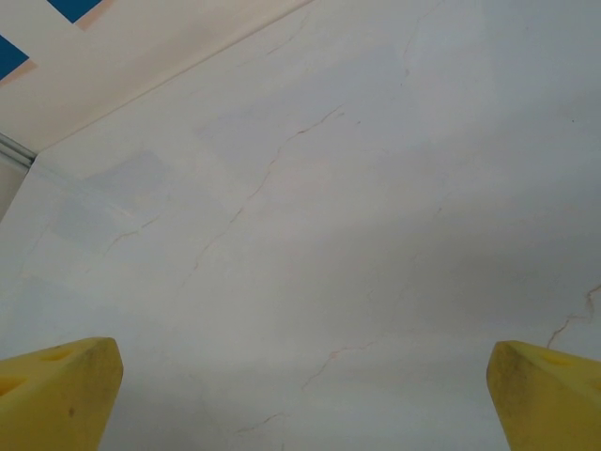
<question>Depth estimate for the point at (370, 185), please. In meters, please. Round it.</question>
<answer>0.28 m</answer>
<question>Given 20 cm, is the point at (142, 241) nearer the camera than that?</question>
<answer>no</answer>
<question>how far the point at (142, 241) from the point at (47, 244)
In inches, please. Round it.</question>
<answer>9 in</answer>
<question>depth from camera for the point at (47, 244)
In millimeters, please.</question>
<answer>534 mm</answer>
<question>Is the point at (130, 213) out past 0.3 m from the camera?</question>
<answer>yes</answer>
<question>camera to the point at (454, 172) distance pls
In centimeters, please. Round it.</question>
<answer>25 cm</answer>
